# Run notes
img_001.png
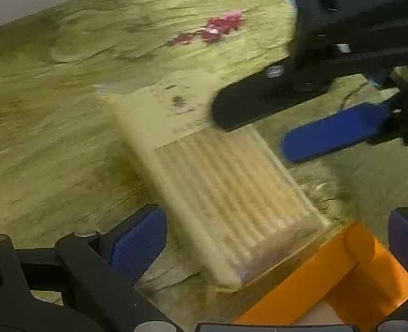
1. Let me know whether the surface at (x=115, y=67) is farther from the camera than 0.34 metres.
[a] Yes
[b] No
[b] No
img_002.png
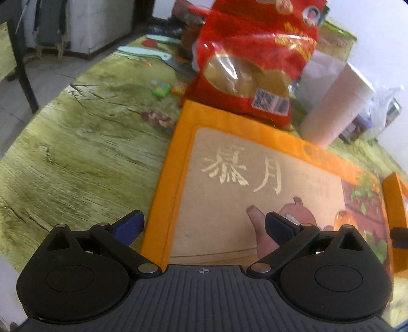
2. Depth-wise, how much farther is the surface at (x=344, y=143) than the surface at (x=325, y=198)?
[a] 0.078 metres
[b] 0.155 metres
[b] 0.155 metres
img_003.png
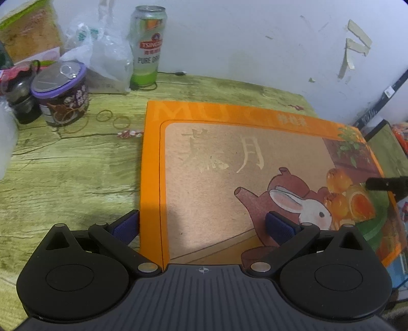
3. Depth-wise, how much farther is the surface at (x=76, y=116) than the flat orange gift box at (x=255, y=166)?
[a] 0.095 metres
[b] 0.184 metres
[a] 0.095 metres
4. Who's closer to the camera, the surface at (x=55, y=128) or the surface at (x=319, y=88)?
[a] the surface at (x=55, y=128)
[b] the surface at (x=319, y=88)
[a] the surface at (x=55, y=128)
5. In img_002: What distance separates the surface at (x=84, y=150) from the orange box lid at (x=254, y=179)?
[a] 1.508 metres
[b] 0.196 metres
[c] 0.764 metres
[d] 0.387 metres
[b] 0.196 metres
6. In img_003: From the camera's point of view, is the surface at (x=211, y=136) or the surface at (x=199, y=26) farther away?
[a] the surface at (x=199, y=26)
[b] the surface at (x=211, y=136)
[a] the surface at (x=199, y=26)
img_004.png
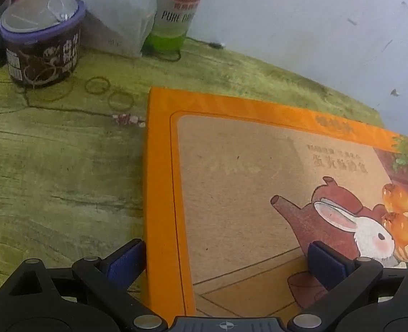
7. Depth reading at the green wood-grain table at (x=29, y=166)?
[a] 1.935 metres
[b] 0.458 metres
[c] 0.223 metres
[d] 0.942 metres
[c] 0.223 metres
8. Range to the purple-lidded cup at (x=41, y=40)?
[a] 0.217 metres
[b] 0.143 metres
[a] 0.217 metres
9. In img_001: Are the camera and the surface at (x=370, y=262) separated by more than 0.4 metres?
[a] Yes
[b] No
[b] No
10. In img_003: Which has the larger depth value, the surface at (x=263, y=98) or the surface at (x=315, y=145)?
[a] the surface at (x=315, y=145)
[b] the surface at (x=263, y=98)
[b] the surface at (x=263, y=98)
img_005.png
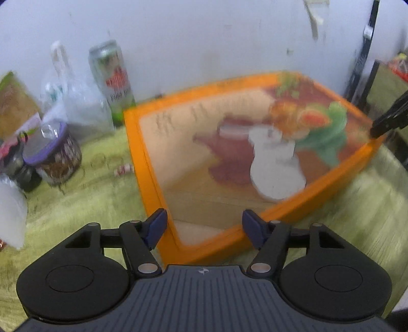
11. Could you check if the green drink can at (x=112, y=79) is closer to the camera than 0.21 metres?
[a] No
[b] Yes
[a] No
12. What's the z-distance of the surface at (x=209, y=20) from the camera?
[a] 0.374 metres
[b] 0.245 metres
[a] 0.374 metres
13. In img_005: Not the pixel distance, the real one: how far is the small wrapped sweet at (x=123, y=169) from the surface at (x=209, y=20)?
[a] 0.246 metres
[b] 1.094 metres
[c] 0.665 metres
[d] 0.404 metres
[d] 0.404 metres
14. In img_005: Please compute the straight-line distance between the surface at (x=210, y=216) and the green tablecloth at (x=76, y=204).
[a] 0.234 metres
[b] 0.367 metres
[a] 0.234 metres
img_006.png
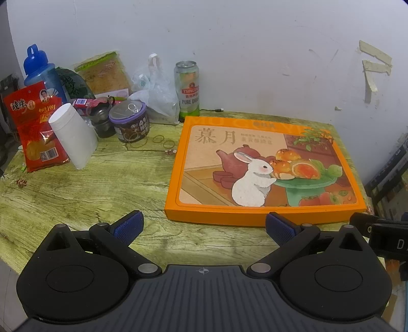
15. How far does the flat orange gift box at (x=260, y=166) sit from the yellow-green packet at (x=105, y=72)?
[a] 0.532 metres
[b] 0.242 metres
[a] 0.532 metres
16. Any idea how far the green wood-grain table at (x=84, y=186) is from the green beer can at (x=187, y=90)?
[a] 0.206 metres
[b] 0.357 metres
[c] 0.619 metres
[b] 0.357 metres
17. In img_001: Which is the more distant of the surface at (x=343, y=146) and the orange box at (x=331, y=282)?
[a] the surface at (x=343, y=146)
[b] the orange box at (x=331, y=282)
[a] the surface at (x=343, y=146)
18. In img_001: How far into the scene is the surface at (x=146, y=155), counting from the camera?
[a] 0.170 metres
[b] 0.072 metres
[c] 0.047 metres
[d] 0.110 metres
[a] 0.170 metres
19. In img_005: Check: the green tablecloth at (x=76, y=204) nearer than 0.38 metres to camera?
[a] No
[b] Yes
[b] Yes
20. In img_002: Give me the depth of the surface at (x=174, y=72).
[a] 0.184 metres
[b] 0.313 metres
[b] 0.313 metres
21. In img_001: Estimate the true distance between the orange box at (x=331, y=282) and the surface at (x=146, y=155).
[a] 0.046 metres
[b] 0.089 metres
[b] 0.089 metres
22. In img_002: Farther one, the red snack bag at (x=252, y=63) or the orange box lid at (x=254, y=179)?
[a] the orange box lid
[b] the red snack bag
[b] the red snack bag
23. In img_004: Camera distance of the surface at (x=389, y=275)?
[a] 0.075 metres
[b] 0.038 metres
[a] 0.075 metres
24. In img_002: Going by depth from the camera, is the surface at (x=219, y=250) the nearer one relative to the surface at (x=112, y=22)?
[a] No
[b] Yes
[b] Yes
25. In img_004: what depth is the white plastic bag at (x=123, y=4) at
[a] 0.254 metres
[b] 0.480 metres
[a] 0.254 metres
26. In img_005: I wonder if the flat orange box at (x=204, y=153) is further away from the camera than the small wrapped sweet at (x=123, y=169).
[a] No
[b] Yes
[a] No
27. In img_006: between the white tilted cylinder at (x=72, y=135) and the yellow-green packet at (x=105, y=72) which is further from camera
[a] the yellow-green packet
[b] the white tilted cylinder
[a] the yellow-green packet
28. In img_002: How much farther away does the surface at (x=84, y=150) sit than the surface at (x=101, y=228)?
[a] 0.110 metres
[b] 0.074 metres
[a] 0.110 metres
